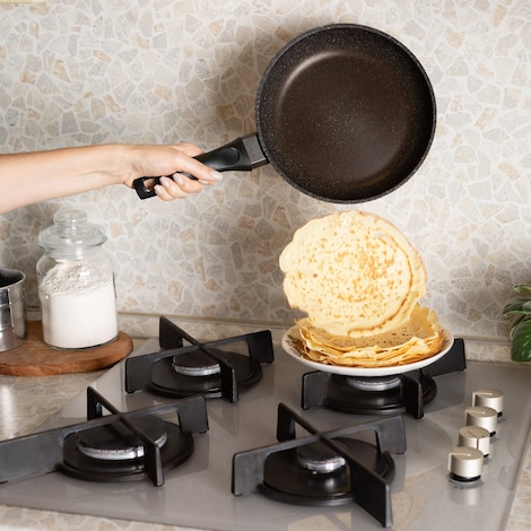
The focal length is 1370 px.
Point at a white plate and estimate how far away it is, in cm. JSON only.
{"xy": [362, 370], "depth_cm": 175.1}
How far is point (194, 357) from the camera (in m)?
1.892
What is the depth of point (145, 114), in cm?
202.4
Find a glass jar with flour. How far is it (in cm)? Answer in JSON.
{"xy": [76, 284], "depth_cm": 197.1}
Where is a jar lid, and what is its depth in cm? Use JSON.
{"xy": [71, 235], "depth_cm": 198.7}
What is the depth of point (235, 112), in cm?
198.6
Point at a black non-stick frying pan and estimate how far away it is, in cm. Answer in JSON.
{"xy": [336, 116], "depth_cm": 189.0}
